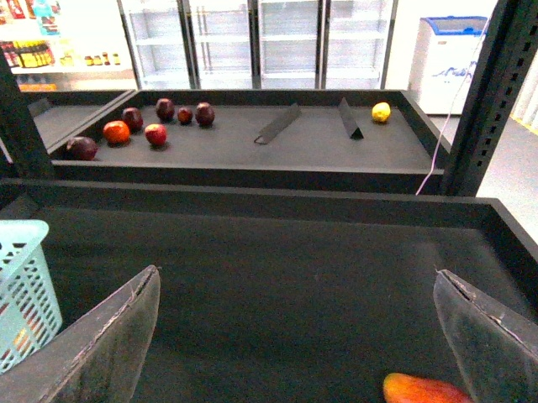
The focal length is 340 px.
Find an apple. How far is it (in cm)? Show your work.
Pixel: (155, 132)
Edges: (155, 123), (155, 145)
Span in pixels = 145 - 123 = 22 px
Real span ≈ 7.3 cm
Distance from the camera = focal length × real span / span in pixels = 340 × 7.3 / 22 = 112.8 cm
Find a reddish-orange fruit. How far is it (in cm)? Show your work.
Pixel: (116, 132)
Edges: (103, 132), (129, 132)
Span in pixels = 129 - 103 = 26 px
Real span ≈ 8.4 cm
Distance from the camera = focal length × real span / span in pixels = 340 × 8.4 / 26 = 109.8 cm
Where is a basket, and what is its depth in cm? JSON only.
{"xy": [30, 318], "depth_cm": 45.1}
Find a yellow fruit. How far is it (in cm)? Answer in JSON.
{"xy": [382, 109], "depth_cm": 125.0}
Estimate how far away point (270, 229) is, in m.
0.739
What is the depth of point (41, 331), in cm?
47.5
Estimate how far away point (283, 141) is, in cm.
113.4
